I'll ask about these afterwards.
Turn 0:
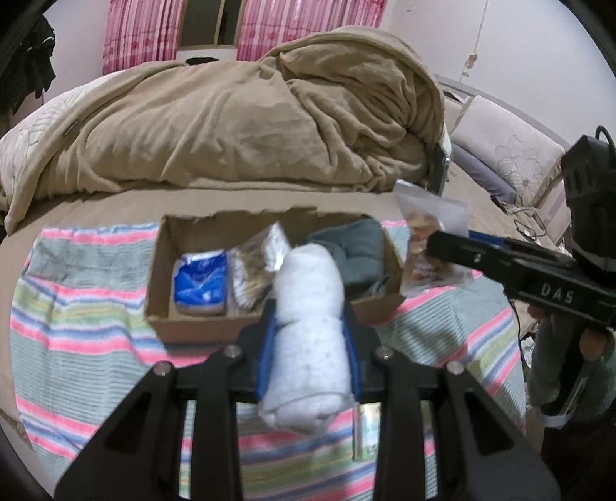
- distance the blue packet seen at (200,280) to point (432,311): 0.283 m
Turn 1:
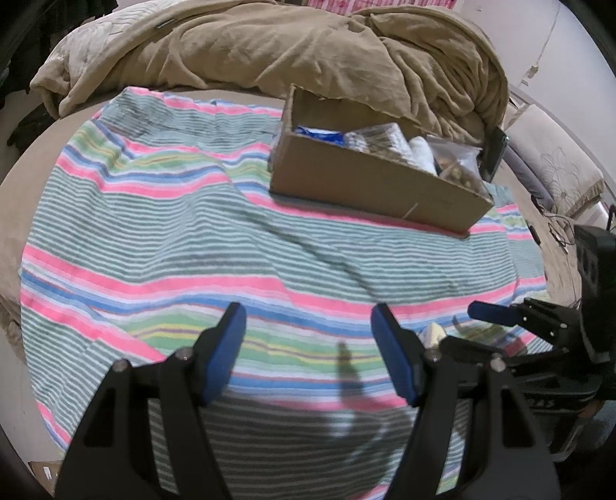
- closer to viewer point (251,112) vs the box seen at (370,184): the box seen at (370,184)
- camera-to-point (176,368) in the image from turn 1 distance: 0.063 m
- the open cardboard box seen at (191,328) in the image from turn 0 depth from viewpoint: 0.167 m
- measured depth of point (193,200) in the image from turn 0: 0.391 m
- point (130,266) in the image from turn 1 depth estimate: 0.149 m
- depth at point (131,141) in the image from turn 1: 0.211 m
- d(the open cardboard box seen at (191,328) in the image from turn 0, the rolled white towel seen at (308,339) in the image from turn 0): 0.126 m
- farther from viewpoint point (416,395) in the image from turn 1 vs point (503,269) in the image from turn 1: point (503,269) in the image from turn 1
